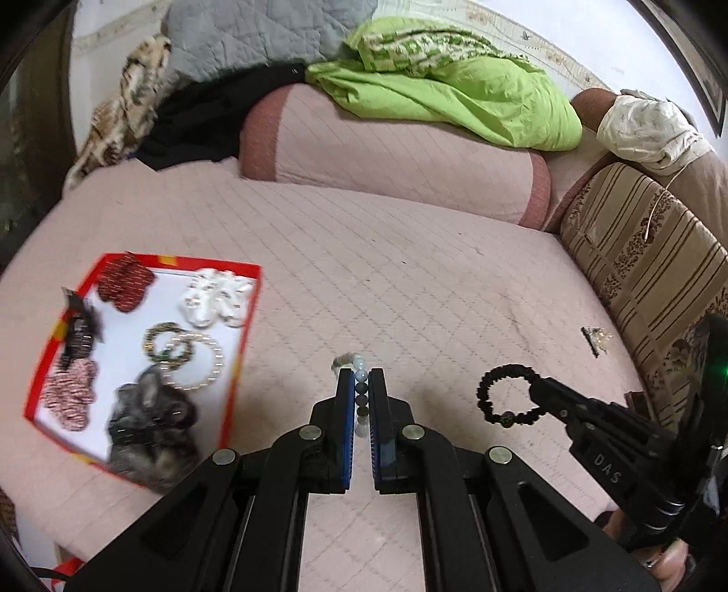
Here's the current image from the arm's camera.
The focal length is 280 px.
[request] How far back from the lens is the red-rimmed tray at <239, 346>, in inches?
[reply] Approximately 10.5in.
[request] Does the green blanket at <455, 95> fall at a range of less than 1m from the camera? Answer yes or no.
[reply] Yes.
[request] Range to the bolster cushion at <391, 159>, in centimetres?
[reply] Depth: 54.2cm.
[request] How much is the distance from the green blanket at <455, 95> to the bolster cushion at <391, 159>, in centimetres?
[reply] ~22.0cm
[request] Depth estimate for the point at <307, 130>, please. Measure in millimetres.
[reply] Maybe 497mm.
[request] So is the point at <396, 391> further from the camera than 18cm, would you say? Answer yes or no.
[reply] Yes.
